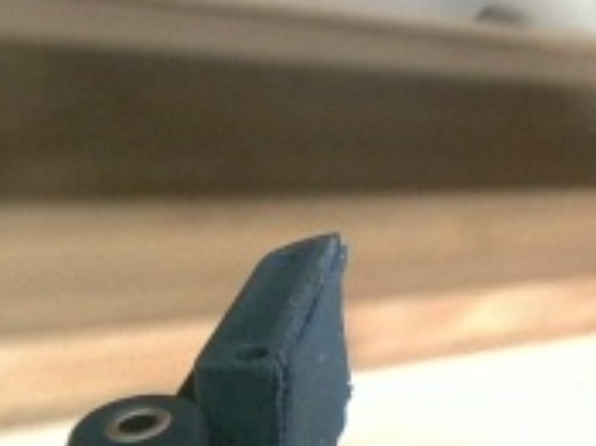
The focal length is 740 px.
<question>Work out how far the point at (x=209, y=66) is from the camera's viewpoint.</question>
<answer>327 millimeters</answer>
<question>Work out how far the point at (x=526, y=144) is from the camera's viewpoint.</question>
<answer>351 millimeters</answer>
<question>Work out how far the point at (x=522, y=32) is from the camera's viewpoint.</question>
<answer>461 millimeters</answer>
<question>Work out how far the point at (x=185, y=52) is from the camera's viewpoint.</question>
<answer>331 millimeters</answer>
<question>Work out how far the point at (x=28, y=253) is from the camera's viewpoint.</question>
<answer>226 millimeters</answer>
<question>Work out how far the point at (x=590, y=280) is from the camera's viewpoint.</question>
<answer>271 millimeters</answer>
